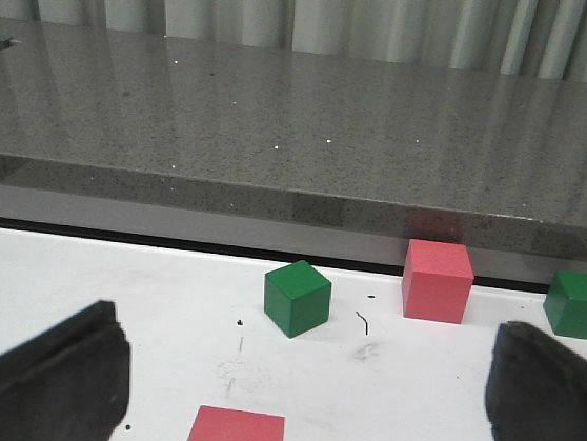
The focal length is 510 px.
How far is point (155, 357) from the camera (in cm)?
46.9
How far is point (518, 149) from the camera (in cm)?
71.5
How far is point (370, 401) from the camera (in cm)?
44.5
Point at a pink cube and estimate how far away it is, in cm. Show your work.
Location: (439, 276)
Edges: (433, 319), (442, 243)
Span in the image = √((442 − 433)² + (319 − 243)²) = 77 px
True span ≈ 8.1 cm
Distance from the camera = focal length × true span ÷ span in the image = 510 × 8.1 ÷ 77 = 53.6 cm
